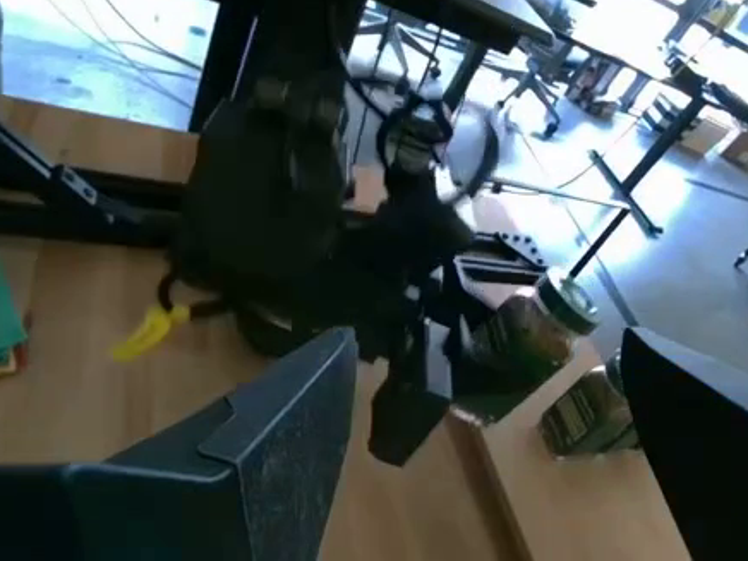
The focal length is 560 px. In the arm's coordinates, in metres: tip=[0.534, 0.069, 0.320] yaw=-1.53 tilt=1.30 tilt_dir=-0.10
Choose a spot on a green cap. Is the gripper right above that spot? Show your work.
Green cap: pixel (572, 306)
Going straight down, the gripper lands: below the image
Offset right in the image ~ 0.118 m
Offset up in the image ~ 0.155 m
Image right, in the arm's axes = (cos(yaw), sin(yaw)) = (cos(-1.53), sin(-1.53)) = (0.041, -0.999)
Image up, in the arm's axes = (-sin(yaw), cos(yaw)) = (0.999, 0.041)
Move = offset right * image right + offset up * image up = 0.118 * (0.041, -0.999) + 0.155 * (0.999, 0.041) = (0.160, -0.112) m
Goal = tip + move = (0.534, 0.069) + (0.160, -0.112) = (0.694, -0.043) m
Distance to move = sqrt(0.160**2 + (-0.112)**2) = 0.195 m
Lined up (within 0.02 m)? 0.195 >= 0.02, so no
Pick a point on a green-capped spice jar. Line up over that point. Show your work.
Green-capped spice jar: pixel (587, 424)
Going straight down, the gripper lands: below the image
Offset right in the image ~ 0.229 m
Offset up in the image ~ 0.191 m
Image right, in the arm's axes = (cos(yaw), sin(yaw)) = (cos(-1.53), sin(-1.53)) = (0.041, -0.999)
Image up, in the arm's axes = (-sin(yaw), cos(yaw)) = (0.999, 0.041)
Move = offset right * image right + offset up * image up = 0.229 * (0.041, -0.999) + 0.191 * (0.999, 0.041) = (0.200, -0.221) m
Goal = tip + move = (0.534, 0.069) + (0.200, -0.221) = (0.734, -0.152) m
Distance to move = sqrt(0.200**2 + (-0.221)**2) = 0.298 m
Already lined up (within 0.02 m)? 0.298 >= 0.02, so no
